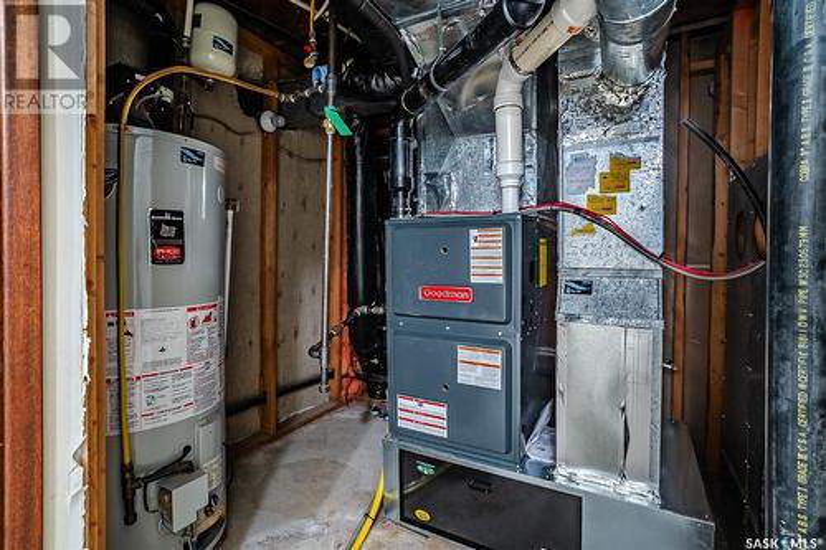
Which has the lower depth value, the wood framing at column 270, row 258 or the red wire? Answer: The red wire.
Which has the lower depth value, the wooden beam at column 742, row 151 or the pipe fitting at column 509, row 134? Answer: The pipe fitting.
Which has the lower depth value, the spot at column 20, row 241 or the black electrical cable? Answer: The spot at column 20, row 241.
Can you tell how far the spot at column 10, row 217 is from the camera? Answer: ~95 cm.
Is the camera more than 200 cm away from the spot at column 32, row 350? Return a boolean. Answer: False
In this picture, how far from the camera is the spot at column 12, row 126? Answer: ~94 cm.
